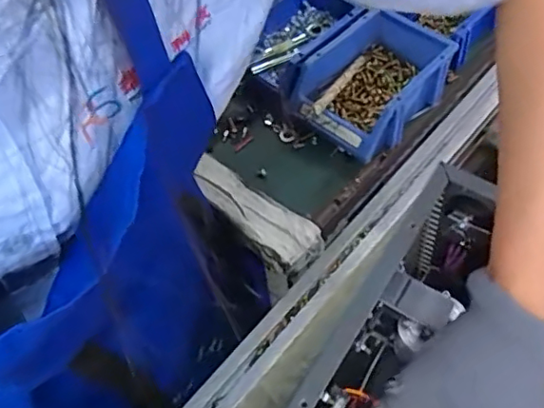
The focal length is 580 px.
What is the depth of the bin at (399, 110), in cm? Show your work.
Opposite edges: (423, 26), (321, 133)
Physical size ≈ 17.8 cm
Size in pixels = √((423 − 321)² + (133 − 26)²) = 148 px
Depth = focal length × physical size / size in pixels = 580 × 17.8 / 148 = 69.8 cm
